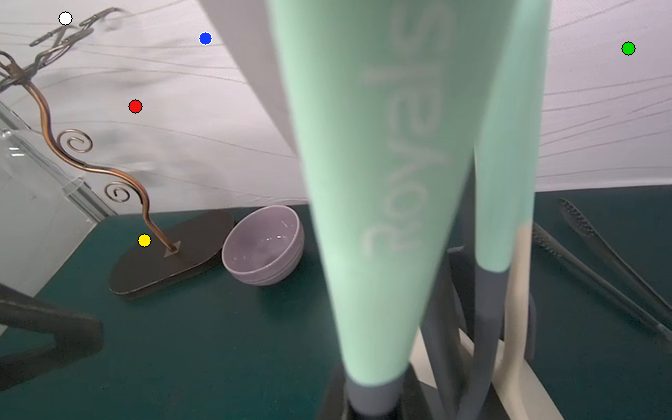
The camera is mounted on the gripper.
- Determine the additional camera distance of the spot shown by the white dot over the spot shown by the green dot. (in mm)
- 164 millimeters
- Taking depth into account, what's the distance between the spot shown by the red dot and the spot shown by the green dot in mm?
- 674 millimeters
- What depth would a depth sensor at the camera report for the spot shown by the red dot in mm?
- 577 millimeters
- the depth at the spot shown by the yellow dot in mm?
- 673 millimeters
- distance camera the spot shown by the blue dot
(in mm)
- 459 millimeters
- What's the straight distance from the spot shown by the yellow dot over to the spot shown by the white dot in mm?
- 344 millimeters
